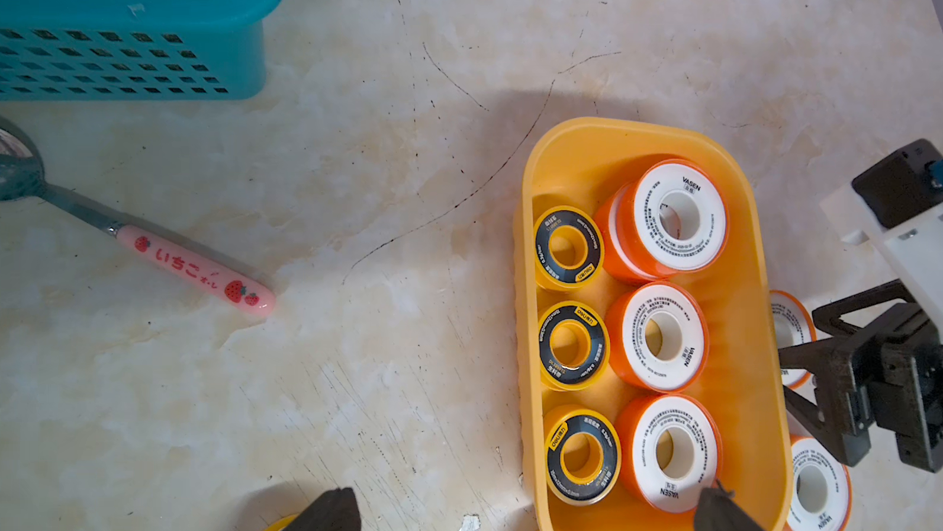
State whether the gripper appears to the left or right of the orange sealing tape roll at pixel <656, 324> in the photo.
left
Does pushing the gripper 8.1 centimetres ahead make its fingertips overshoot the orange-rimmed VASEN tape roll at pixel <668, 432>? True or false?
false
Which lateral direction should the end effector move to get clear of the orange-rimmed VASEN tape roll at pixel <668, 432>?
left
